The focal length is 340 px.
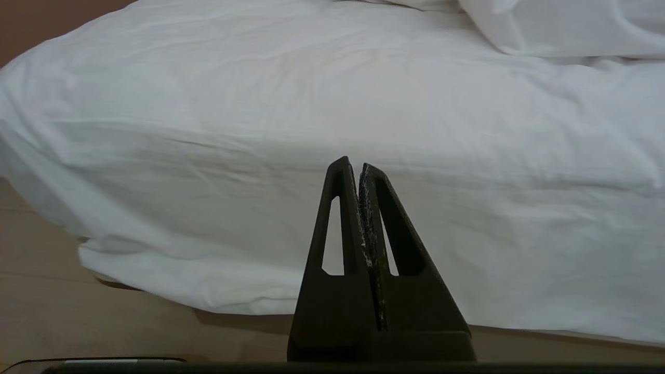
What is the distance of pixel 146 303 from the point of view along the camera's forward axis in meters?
0.78

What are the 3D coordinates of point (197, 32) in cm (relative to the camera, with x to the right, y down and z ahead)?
(-19.4, -22.4, 48.1)

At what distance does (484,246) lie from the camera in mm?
363

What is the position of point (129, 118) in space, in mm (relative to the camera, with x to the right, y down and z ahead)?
(-224, -78, 369)

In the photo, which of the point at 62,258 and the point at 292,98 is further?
the point at 62,258

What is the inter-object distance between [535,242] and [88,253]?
0.59m

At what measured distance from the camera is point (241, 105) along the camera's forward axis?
360 millimetres

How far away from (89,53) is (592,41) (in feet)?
2.00

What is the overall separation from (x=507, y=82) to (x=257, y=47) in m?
0.31

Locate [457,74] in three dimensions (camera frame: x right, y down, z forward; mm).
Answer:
(140, -129, 376)

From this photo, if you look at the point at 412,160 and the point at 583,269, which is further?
the point at 583,269

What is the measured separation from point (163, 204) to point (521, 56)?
48.1cm

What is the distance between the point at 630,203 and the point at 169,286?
549mm

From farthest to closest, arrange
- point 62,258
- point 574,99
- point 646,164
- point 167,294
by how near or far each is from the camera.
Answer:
point 62,258 > point 167,294 > point 574,99 > point 646,164

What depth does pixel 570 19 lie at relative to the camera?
1.230ft

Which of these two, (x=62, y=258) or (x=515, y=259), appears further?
(x=62, y=258)

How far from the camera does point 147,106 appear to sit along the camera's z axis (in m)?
0.37

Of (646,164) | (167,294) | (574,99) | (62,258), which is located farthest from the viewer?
(62,258)

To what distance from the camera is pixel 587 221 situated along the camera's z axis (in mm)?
333

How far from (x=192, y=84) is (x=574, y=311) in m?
0.52

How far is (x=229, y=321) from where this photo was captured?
0.74 meters

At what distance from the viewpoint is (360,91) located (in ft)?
1.18

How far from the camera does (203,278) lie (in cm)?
47.3
